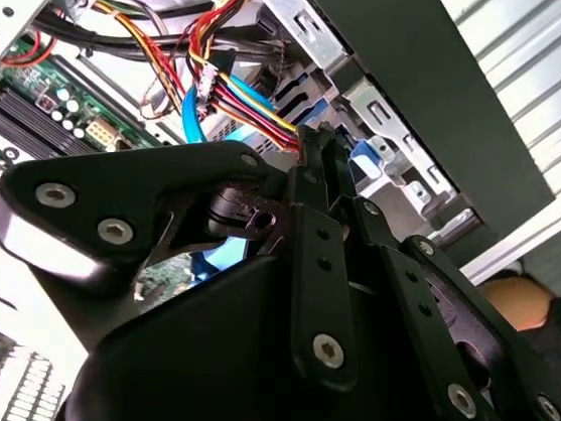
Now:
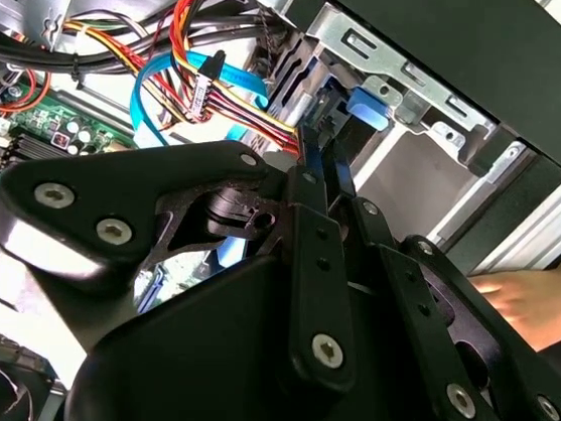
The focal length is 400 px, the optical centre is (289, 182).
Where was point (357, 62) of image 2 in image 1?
[372, 125]
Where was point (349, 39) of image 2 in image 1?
[373, 107]
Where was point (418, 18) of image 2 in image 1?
[427, 106]
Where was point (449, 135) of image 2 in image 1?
[420, 193]
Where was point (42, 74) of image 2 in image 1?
[48, 37]
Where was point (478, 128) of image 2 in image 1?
[444, 193]
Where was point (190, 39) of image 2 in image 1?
[211, 51]
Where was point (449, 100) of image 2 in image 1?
[430, 169]
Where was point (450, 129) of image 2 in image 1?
[422, 189]
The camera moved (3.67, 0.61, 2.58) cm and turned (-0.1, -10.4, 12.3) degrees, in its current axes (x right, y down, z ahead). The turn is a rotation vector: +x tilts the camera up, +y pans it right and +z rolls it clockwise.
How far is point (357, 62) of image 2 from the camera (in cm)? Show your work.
Match in image 1: (372, 125)
Lens distortion: small
Without the rotation = (372, 125) rotated by (0.1, 10.4, -12.3) degrees = (436, 96)
Disparity in x = 436 - 357 = 79 px
Pixels from centre = 436 - 289 = 147 px
Depth = (focal length * move right - pixels from centre * move ahead) / disparity = (400 * 3.67 - 147 * 2.58) / 79 = (1468 - 379.26) / 79 = 1088.74 / 79 = 13.8 cm
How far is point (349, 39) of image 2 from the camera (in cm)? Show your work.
Match in image 1: (373, 107)
Lens distortion: small
Without the rotation = (373, 107) rotated by (0.1, 10.4, -12.3) degrees = (433, 77)
Disparity in x = 433 - 349 = 84 px
Pixels from centre = 433 - 289 = 144 px
Depth = (focal length * move right - pixels from centre * move ahead) / disparity = (400 * 3.67 - 144 * 2.58) / 84 = (1468 - 371.52) / 84 = 1096.48 / 84 = 13.1 cm
